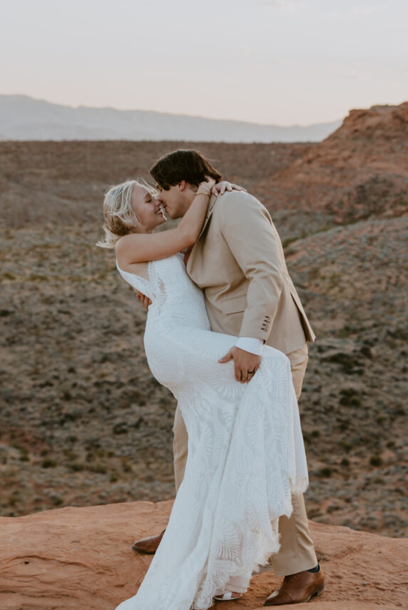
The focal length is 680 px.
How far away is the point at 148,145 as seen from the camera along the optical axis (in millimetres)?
44857

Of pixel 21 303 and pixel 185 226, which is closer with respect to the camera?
pixel 185 226

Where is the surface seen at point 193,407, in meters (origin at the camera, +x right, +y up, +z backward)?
(-0.05, -0.53, -3.52)

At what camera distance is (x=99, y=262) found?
2203cm

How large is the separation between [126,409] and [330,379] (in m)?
4.12

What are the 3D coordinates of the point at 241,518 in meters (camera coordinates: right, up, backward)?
(0.18, -1.04, -3.28)

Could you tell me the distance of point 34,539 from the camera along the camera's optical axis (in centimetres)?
464

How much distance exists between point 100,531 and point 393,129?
3248cm

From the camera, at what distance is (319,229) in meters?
26.7

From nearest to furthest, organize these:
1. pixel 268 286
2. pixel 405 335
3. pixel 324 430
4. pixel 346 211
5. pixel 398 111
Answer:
1. pixel 268 286
2. pixel 324 430
3. pixel 405 335
4. pixel 346 211
5. pixel 398 111

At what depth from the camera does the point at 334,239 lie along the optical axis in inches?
912

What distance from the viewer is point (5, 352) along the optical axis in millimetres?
14929

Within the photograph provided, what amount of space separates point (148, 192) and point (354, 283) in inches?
633

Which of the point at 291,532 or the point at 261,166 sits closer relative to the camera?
the point at 291,532

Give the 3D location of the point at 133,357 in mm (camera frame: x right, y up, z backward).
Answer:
(-1557, -1164, -14951)

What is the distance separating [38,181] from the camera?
35216 millimetres

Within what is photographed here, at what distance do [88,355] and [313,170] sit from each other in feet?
71.9

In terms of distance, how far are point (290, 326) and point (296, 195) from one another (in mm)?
28843

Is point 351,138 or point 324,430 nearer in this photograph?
point 324,430

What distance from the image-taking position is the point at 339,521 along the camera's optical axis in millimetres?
9158

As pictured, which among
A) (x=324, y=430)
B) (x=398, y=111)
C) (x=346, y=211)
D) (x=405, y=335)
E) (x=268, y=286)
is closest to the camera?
(x=268, y=286)

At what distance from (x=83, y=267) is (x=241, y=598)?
18294 millimetres

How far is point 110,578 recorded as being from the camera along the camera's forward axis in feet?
13.5
